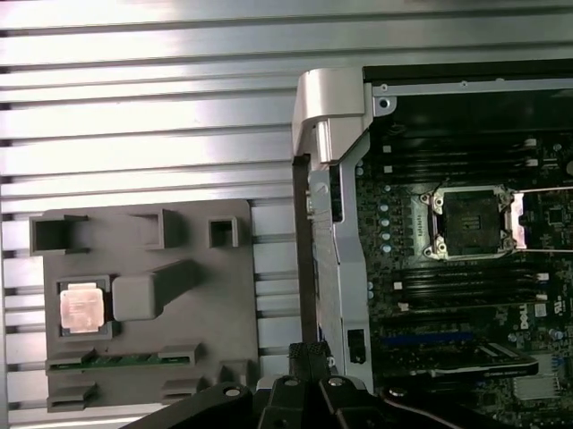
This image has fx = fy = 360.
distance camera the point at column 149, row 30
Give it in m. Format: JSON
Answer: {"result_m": 0.383}
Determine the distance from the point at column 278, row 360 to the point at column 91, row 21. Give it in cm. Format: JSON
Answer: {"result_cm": 41.9}
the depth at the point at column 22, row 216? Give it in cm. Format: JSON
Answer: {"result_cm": 37.7}
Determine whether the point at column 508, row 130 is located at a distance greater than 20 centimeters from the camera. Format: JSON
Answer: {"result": true}
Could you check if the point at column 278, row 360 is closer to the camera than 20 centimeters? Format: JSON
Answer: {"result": false}
